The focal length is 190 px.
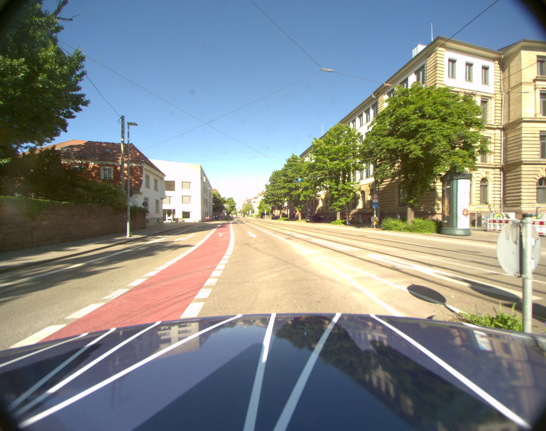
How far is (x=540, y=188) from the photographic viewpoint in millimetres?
20780

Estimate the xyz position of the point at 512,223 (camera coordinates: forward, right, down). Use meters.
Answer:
(13.87, 17.24, 0.41)

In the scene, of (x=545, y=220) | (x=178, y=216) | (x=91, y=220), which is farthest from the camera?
(x=178, y=216)

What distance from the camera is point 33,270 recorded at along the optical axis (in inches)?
271

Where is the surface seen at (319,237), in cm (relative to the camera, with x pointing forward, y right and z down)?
(1346, 317, 141)

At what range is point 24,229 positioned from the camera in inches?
364

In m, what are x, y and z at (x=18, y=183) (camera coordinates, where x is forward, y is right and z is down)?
(12.45, -16.58, -2.20)

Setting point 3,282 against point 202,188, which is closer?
point 3,282

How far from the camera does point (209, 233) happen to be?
18061mm

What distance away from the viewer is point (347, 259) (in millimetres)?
7037

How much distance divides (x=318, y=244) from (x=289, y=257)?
3591 mm

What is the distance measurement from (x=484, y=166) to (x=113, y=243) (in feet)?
117

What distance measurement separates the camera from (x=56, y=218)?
1090 cm

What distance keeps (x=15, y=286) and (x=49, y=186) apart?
36.8ft

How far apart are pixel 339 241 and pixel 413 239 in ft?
17.8

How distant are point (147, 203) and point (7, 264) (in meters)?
19.5

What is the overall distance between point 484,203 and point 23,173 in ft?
133

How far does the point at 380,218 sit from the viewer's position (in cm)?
2716

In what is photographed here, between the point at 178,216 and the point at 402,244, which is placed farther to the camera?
the point at 178,216

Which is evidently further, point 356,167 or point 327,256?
point 356,167

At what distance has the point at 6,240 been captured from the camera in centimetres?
853

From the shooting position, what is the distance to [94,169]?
2185 centimetres

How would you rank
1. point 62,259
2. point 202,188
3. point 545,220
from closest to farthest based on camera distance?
point 62,259, point 545,220, point 202,188
